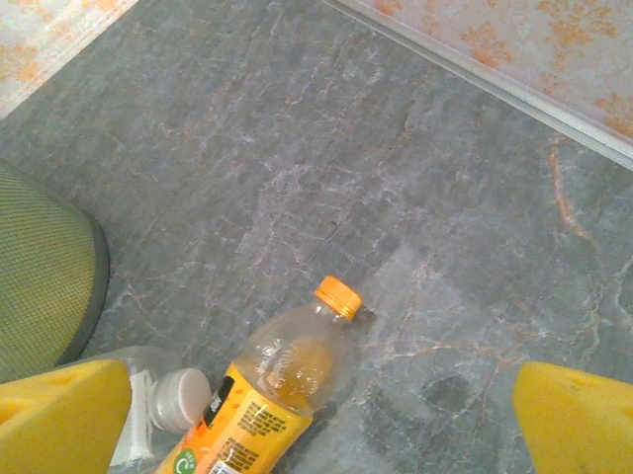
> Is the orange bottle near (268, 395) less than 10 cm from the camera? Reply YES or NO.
NO
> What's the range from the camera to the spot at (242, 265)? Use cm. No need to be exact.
roughly 33 cm
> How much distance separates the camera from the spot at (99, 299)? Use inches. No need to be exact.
roughly 14 in
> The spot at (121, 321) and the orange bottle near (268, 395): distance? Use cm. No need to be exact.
roughly 19 cm
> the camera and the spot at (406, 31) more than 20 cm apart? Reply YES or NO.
YES
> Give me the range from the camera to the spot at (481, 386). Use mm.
roughly 244 mm
